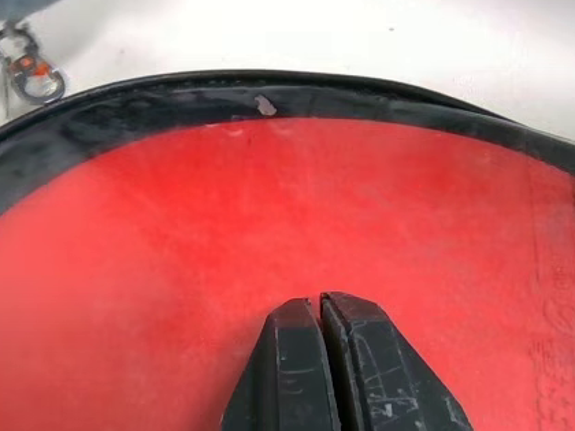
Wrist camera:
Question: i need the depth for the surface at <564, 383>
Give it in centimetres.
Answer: ~10.1 centimetres

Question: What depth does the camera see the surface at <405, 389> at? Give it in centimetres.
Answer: ~6.6 centimetres

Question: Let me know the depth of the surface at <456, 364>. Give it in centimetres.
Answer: ~10.2 centimetres

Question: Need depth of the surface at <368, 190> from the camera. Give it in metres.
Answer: ~0.133 metres

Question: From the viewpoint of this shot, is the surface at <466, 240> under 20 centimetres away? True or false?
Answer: true

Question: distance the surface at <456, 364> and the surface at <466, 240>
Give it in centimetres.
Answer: ~3.2 centimetres

